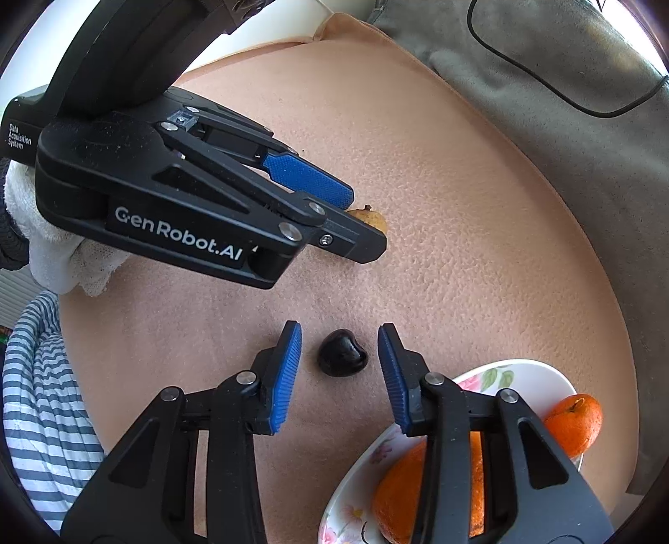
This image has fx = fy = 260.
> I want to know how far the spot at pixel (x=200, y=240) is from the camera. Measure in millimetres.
55 mm
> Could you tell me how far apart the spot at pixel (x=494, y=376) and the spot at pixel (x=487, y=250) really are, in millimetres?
88 mm
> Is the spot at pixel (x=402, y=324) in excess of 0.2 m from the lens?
No
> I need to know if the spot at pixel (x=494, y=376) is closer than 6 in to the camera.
Yes
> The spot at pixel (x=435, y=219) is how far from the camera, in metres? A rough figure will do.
0.16 m
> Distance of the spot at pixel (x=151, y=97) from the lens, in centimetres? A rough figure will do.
7 cm
